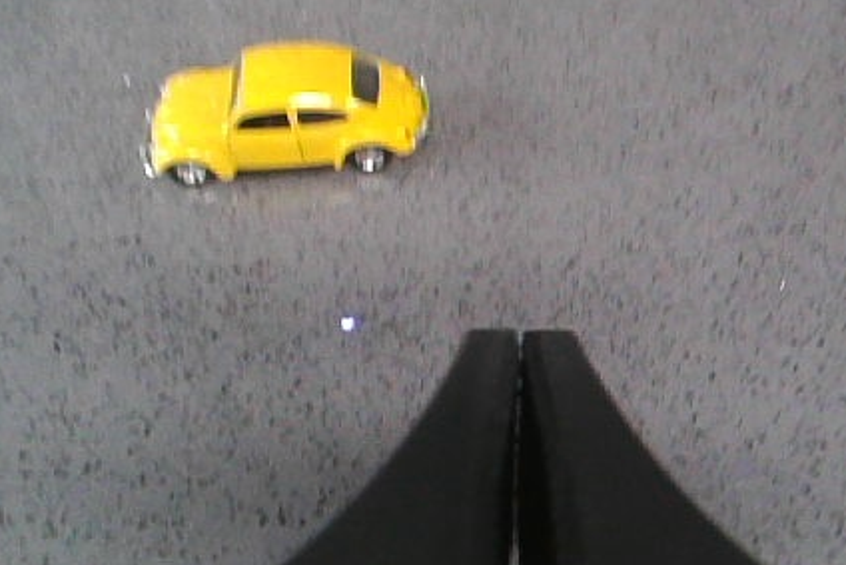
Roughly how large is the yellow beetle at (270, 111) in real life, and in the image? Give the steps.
True size: about 10.7 cm
Edges: (149, 121), (428, 99)
Size in pixels = sqrt((428 - 149)^2 + (121 - 99)^2) = 280 px
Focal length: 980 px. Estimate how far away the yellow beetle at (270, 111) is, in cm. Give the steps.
Distance from the camera = focal length * true size / size in pixels = 980 * 10.7 / 280 = 37.5 cm
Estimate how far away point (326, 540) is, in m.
0.07
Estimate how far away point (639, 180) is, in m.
0.38
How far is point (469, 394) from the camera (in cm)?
9.6
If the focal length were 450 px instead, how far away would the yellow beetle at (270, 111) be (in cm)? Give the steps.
Distance from the camera = focal length * true size / size in pixels = 450 * 10.7 / 280 = 17.2 cm
